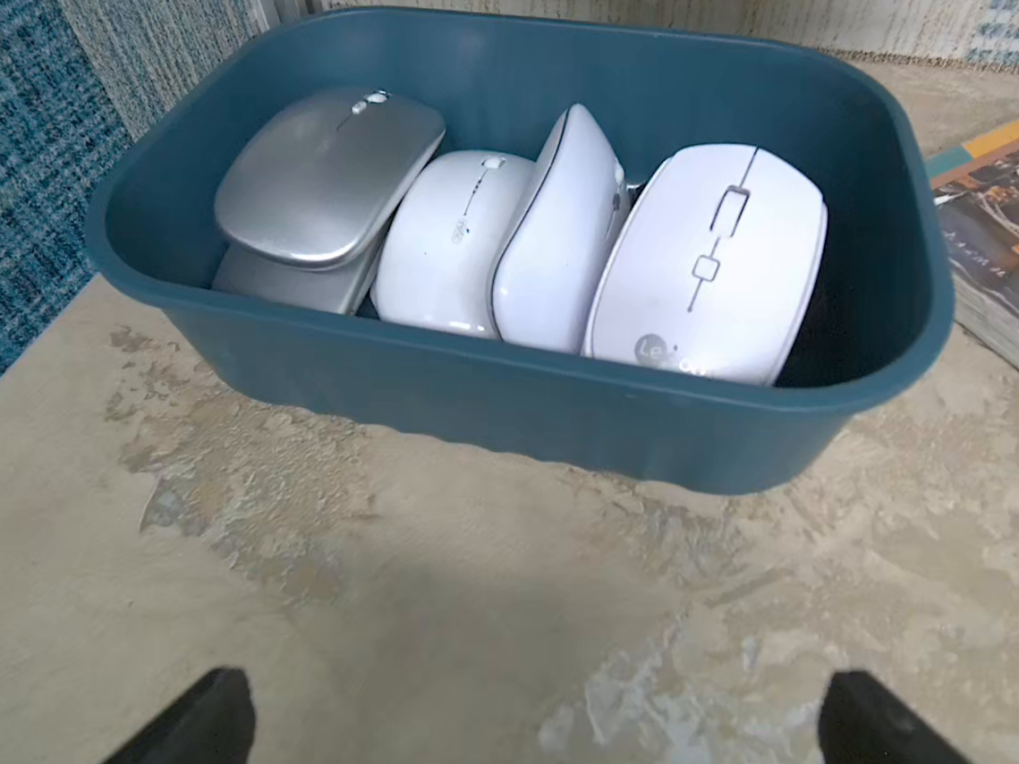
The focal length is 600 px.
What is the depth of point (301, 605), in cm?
17.0
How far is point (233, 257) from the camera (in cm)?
21.0
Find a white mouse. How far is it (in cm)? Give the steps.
Position in the image: (717, 255)
Edge pixels: (621, 235), (810, 295)
Apparent span = √((810 - 621)² + (295 - 235)²) = 198 px
Actual span ≈ 5.7 cm
Depth = focal length × actual span / apparent span = 600 × 5.7 / 198 = 17.3 cm
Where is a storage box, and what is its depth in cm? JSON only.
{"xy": [670, 88], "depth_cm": 24.2}
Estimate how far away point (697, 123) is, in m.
0.247
